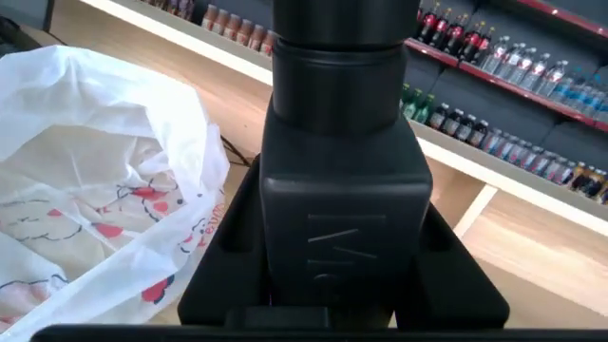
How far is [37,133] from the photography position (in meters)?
0.36

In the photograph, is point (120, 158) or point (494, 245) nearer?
point (120, 158)

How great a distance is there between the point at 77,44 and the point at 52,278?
0.54 m

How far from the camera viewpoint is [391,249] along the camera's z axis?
0.230 ft

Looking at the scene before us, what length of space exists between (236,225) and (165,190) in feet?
1.16

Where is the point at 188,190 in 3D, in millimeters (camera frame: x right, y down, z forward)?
(-140, 23, 382)

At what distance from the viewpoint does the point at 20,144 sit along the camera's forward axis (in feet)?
1.12

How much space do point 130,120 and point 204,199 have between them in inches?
7.98

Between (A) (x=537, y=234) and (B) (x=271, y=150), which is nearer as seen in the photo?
(B) (x=271, y=150)

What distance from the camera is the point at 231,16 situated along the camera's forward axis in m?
1.60

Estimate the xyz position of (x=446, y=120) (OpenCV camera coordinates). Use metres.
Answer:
(0.737, -0.263, 1.585)

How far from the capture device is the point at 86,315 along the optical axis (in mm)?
217

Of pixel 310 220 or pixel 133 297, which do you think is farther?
pixel 133 297

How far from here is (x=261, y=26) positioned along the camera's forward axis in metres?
1.72

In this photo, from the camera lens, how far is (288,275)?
0.07 metres

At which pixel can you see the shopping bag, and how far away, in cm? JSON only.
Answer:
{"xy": [104, 190], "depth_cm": 36.9}

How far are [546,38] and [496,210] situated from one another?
4.782ft

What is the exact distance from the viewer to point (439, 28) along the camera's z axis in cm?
152.1
